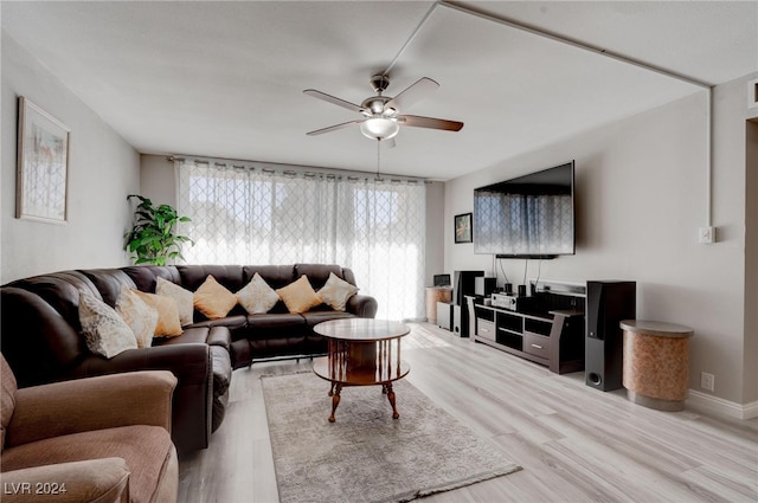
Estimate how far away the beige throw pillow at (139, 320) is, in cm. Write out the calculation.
Opposite edges: (120, 287), (152, 340)
True size ≈ 39.6 cm
Size in pixels = √((152 − 120)² + (340 − 287)²) = 62 px
Focal length ≈ 350 px
Distance = focal length × true size ÷ size in pixels = 350 × 39.6 ÷ 62 = 223.5 cm
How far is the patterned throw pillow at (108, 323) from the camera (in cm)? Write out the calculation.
Opposite edges: (84, 291), (109, 358)
True size ≈ 36.9 cm
Size in pixels = √((109 − 84)² + (358 − 291)²) = 72 px
Distance = focal length × true size ÷ size in pixels = 350 × 36.9 ÷ 72 = 179.4 cm
